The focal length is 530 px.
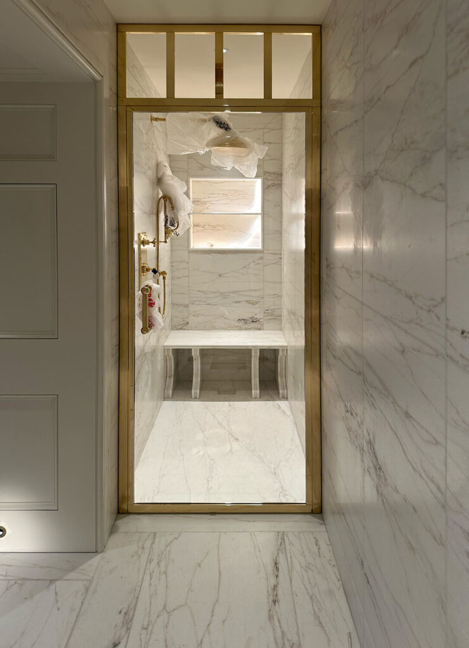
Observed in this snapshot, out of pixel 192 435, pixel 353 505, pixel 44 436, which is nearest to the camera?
pixel 353 505

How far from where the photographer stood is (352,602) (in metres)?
1.94

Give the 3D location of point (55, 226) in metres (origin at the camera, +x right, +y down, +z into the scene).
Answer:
(-0.78, -0.43, 2.30)

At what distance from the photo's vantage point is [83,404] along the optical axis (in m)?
2.35

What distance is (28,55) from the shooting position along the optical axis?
76.4 inches

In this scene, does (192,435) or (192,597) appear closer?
(192,597)

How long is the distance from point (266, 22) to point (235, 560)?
8.22 ft

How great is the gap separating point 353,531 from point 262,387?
918 mm

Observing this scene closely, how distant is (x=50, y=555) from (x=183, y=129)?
208 centimetres

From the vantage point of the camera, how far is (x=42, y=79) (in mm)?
2203

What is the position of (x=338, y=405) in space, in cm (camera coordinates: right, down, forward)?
(44, 35, 225)

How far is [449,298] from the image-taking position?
40.8 inches

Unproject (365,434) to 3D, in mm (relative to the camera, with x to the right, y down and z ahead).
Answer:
(435, 366, 1754)

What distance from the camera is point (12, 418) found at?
2344mm

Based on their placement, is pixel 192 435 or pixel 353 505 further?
pixel 192 435

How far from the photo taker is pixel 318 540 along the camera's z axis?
2.47 meters

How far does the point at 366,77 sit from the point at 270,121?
0.94 metres

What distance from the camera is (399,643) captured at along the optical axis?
1.38 meters

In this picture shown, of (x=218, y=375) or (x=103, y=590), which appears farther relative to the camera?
(x=218, y=375)

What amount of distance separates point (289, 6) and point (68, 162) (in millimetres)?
1210

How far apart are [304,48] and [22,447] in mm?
2311

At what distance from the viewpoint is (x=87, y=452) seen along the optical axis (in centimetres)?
237

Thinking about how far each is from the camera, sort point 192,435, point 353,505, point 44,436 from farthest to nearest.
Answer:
point 192,435 → point 44,436 → point 353,505
